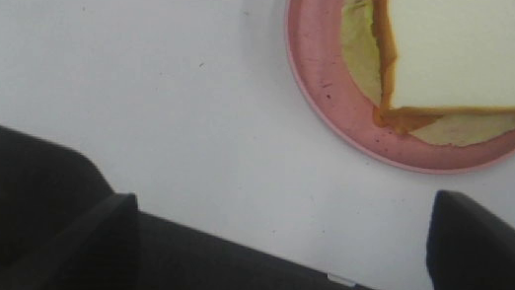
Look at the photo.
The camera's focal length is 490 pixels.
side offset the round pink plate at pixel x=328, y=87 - right 4 centimeters
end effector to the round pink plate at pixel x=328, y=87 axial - 24 centimeters
